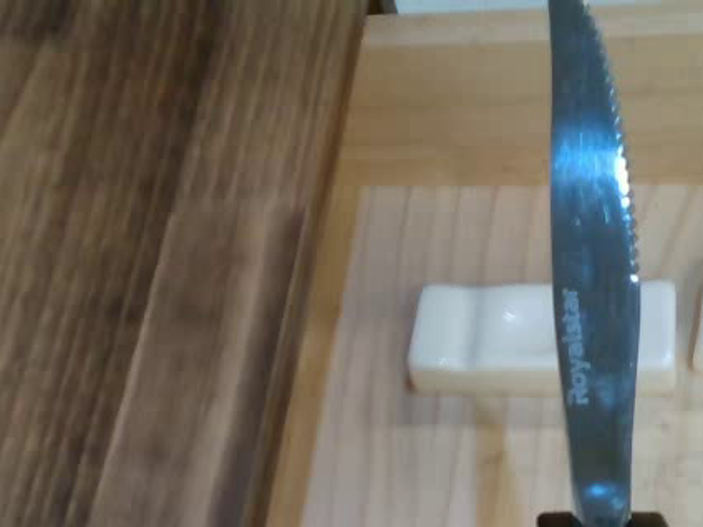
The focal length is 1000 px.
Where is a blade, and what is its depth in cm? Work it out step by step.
Pixel: (589, 249)
Edges: (554, 321), (638, 318)
Span in the image = √((638 − 554)² + (321 − 318)²) = 84 px
True span ≈ 1.5 cm
Depth = focal length × true span ÷ span in the image = 1000 × 1.5 ÷ 84 = 17.9 cm
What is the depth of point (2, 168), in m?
0.367
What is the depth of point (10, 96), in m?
0.380
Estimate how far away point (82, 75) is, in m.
0.377
